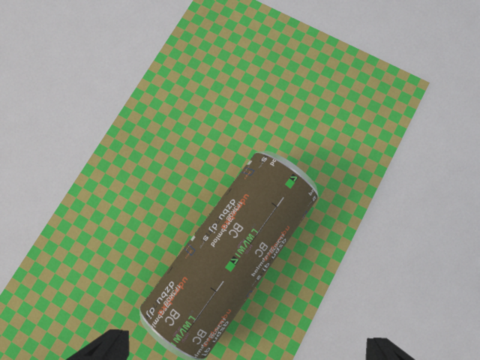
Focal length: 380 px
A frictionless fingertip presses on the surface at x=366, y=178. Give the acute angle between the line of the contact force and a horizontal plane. 90 deg
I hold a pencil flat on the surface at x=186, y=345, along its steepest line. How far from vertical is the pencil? 63 deg
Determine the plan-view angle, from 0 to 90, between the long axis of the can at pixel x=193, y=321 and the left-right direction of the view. 54 deg
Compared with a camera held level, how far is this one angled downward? 78 deg
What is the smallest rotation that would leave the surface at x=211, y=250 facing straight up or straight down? 19 deg
